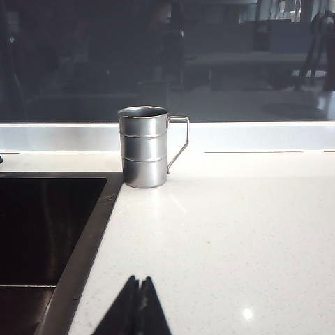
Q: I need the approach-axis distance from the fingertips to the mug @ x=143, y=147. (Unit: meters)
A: about 0.32 m
